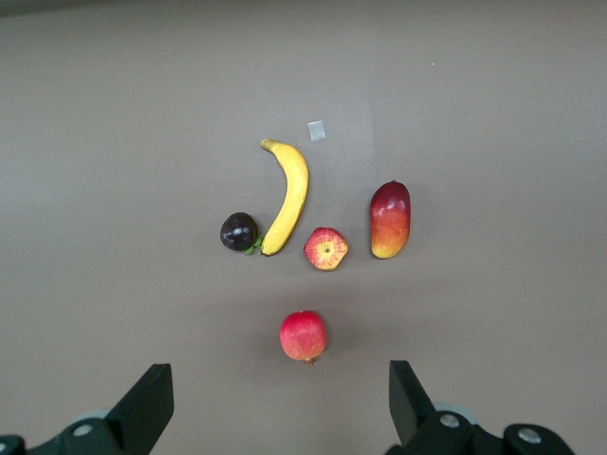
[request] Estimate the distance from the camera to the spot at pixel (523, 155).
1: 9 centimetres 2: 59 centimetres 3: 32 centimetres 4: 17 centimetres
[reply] 2
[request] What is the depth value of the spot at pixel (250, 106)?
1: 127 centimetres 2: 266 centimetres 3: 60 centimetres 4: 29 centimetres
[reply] 3
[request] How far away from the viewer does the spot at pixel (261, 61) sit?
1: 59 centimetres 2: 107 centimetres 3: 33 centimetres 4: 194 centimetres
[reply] 1
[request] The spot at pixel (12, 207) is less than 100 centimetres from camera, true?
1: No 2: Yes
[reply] 2
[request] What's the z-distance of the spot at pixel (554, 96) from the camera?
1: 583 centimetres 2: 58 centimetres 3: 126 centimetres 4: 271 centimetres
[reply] 2
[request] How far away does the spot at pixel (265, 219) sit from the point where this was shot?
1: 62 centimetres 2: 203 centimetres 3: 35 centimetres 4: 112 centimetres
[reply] 1
